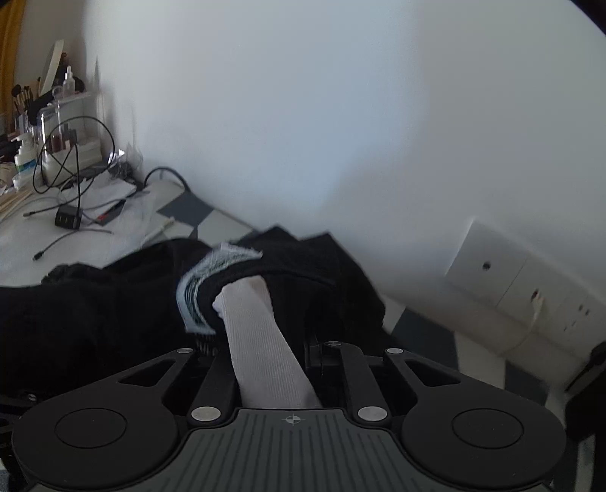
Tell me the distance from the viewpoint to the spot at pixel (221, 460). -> 4.1 centimetres.
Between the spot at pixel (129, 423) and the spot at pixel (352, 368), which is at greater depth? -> The spot at pixel (352, 368).
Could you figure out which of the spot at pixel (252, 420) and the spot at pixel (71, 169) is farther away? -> The spot at pixel (71, 169).
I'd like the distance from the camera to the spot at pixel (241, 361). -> 7.8 centimetres.
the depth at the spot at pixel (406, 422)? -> 5.0 centimetres.
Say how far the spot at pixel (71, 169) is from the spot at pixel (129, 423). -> 84.7 centimetres.
